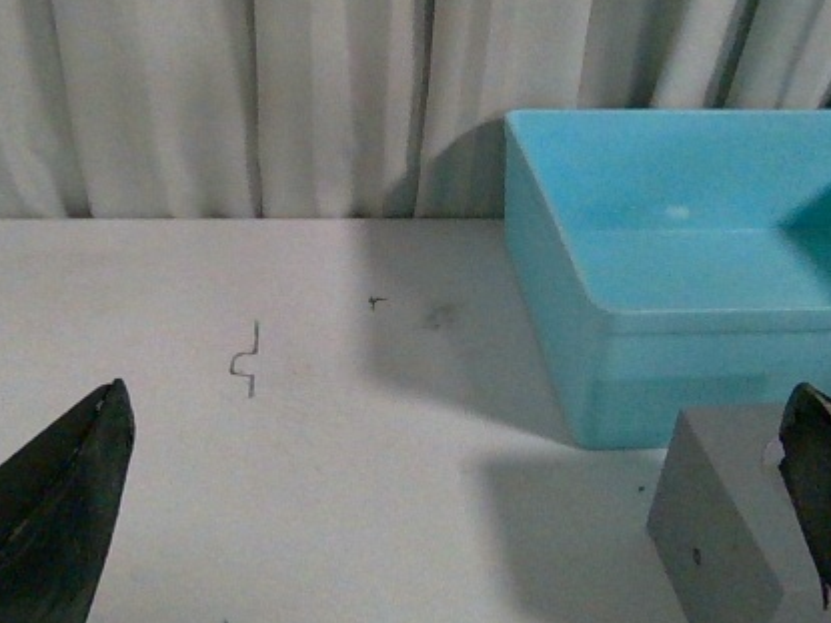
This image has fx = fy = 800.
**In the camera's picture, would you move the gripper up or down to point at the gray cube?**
Down, as the camera sees it.

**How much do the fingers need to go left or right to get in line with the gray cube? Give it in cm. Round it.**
13 cm right, roughly.

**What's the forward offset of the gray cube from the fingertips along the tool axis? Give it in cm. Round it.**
Around 14 cm to go.

